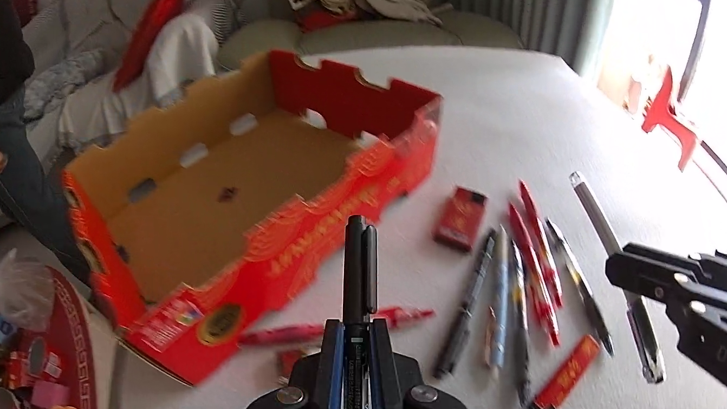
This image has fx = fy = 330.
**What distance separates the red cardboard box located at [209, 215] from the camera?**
Approximately 29.5 centimetres.

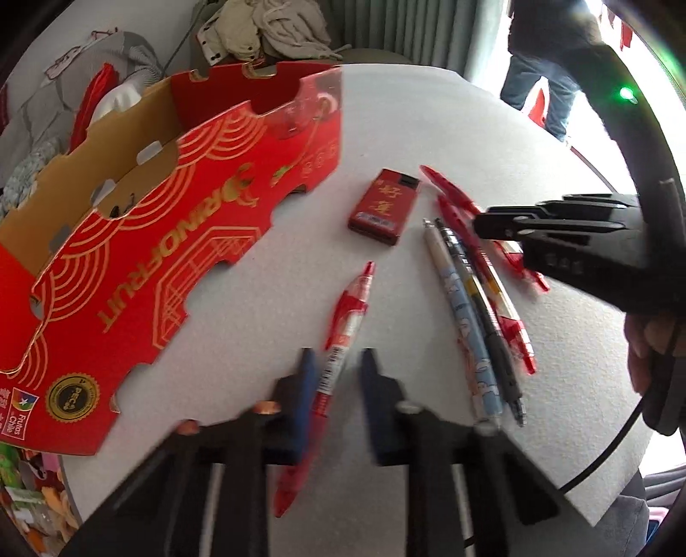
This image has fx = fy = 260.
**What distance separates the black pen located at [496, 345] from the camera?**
Approximately 11.9 centimetres.

